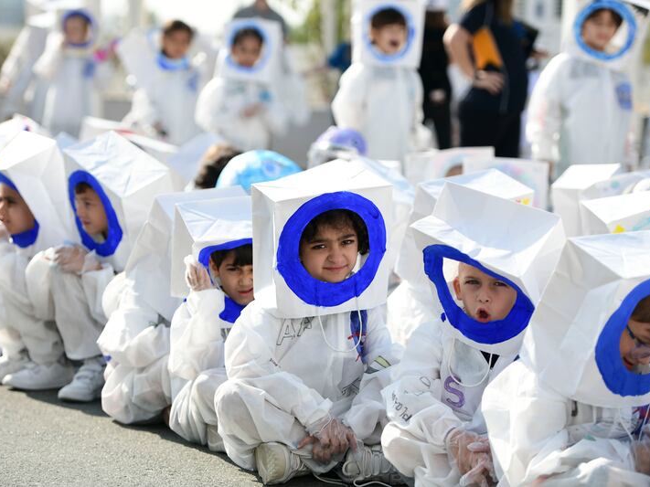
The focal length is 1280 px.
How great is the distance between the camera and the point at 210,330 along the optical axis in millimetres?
4489

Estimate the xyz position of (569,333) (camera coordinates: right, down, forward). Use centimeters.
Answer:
(66, 24, 346)

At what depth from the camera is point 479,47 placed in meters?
8.19

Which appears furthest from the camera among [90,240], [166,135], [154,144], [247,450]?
[166,135]

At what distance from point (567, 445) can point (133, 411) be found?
198 cm

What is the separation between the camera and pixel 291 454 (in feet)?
13.7

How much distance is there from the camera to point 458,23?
27.0 ft

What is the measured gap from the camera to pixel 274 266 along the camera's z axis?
4221 mm

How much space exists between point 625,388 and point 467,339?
2.04 feet

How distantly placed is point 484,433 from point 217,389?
98cm

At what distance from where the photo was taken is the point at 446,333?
409 centimetres

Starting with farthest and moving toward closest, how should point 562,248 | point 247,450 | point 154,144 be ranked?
1. point 154,144
2. point 247,450
3. point 562,248

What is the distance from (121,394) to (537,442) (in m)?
1.97

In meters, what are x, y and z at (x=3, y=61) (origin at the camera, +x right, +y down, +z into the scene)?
(-4.50, -2.55, 17.82)

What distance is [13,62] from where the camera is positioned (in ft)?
40.8

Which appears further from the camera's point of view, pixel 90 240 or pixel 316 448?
pixel 90 240

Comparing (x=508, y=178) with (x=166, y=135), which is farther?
(x=166, y=135)

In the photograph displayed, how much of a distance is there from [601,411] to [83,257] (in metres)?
2.68

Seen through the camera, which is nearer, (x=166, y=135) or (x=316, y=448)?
(x=316, y=448)

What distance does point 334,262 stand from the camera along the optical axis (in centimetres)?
432

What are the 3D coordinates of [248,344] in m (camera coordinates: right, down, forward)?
(-0.25, 0.33, 4.19)

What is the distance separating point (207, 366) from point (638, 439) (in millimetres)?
1632

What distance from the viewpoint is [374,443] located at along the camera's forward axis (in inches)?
168
